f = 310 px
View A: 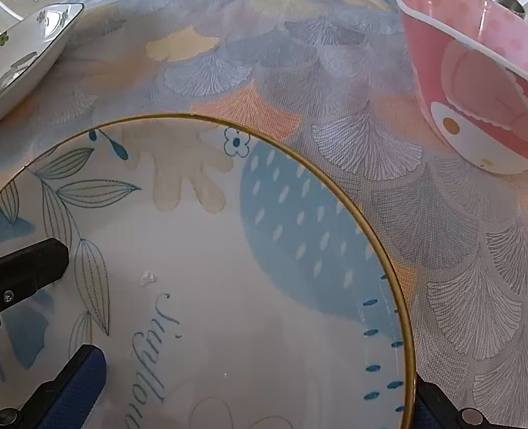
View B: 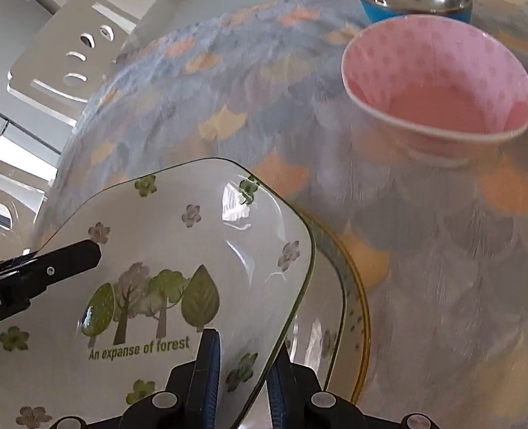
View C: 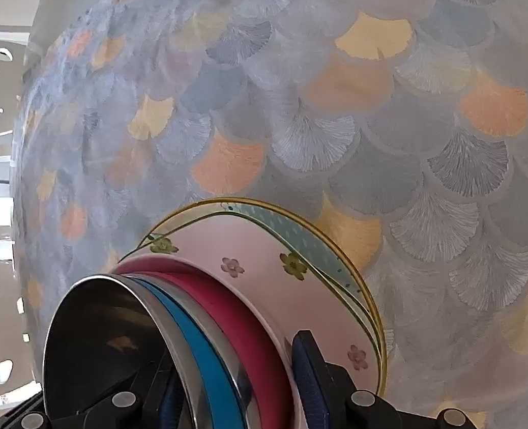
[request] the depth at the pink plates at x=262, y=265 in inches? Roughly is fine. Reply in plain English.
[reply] 6 inches from the camera.
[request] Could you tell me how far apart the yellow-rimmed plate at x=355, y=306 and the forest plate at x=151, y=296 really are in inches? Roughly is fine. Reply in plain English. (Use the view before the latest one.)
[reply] They're about 4 inches apart.
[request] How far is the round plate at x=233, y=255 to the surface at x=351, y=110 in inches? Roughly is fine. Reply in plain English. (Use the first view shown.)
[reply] Somewhere around 4 inches.
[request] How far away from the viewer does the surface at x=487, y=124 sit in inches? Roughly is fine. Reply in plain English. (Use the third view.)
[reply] Depth: 6 inches.
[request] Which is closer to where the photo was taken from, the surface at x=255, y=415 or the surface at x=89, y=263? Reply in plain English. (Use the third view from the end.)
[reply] It's the surface at x=255, y=415.
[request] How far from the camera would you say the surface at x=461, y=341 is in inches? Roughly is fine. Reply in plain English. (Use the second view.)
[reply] The depth is 6 inches.
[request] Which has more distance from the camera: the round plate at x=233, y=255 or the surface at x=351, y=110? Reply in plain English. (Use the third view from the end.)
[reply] Probably the surface at x=351, y=110.
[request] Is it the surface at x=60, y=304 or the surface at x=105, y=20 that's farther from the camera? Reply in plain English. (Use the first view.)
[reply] The more distant is the surface at x=105, y=20.
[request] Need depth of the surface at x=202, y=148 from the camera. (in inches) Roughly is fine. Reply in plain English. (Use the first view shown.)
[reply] The surface at x=202, y=148 sits about 4 inches away.
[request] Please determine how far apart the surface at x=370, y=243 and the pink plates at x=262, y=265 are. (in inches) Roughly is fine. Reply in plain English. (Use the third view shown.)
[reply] ~3 inches
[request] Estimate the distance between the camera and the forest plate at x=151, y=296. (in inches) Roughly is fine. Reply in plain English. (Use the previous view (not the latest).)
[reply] Around 7 inches.
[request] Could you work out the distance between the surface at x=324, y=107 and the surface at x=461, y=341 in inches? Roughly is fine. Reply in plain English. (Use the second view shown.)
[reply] I'd say 8 inches.
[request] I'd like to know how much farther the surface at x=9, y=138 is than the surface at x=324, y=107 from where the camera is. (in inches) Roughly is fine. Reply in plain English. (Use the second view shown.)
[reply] About 21 inches further away.
